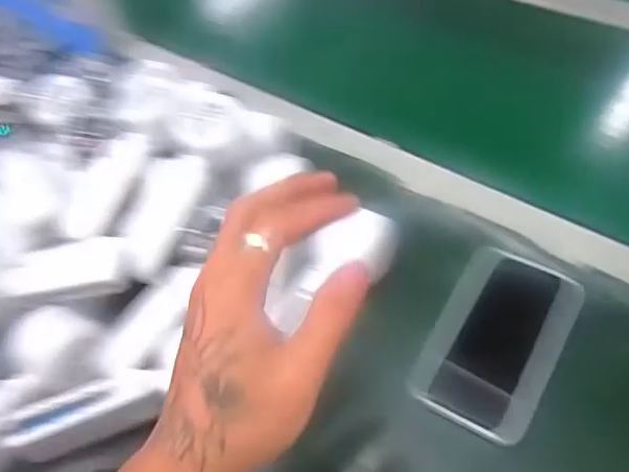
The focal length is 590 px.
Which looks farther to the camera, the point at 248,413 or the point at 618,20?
the point at 618,20

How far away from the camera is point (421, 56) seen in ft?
3.02

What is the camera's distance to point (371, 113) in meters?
0.97

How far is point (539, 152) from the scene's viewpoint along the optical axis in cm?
88.7

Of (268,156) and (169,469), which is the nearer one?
(169,469)

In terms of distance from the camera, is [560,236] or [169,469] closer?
[169,469]

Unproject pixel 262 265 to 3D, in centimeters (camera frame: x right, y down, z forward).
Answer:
(-2.6, 1.5, 28.8)

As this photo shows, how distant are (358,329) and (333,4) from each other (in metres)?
0.64

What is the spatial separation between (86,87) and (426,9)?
1.750 ft

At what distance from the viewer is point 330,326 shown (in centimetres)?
28.4

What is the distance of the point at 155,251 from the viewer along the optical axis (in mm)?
469

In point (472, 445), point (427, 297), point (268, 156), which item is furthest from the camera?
point (268, 156)

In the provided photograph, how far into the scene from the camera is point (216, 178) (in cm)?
50.0

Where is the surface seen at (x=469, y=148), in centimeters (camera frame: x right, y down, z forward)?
(25.1, -14.1, 94.0)

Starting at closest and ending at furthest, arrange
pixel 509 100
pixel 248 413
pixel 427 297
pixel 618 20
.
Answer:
pixel 248 413 → pixel 427 297 → pixel 618 20 → pixel 509 100

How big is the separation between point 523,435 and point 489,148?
2.029 ft

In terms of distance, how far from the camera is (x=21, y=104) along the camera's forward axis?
0.57 m

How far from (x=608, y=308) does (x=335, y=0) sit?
67.2 cm

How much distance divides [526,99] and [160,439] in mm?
772

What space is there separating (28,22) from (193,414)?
0.71 m

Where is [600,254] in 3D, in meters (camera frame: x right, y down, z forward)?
(0.233, 0.015, 0.471)

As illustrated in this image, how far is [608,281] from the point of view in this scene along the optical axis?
0.44 meters

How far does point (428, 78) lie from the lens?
0.93 m
